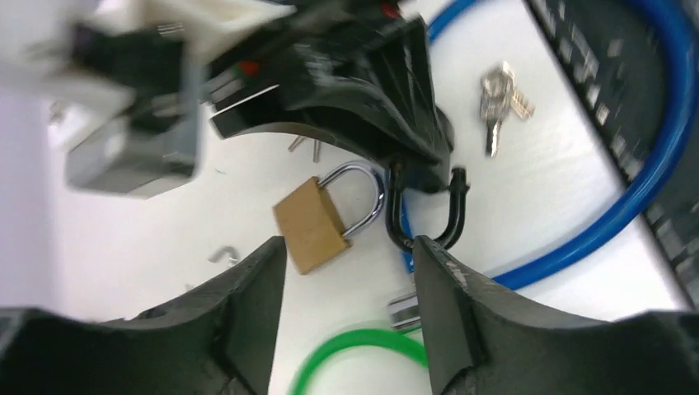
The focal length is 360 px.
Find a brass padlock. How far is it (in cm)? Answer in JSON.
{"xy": [316, 234], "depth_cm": 28.3}
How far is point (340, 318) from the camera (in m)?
0.285
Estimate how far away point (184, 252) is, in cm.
39.5
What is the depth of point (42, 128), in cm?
63.5
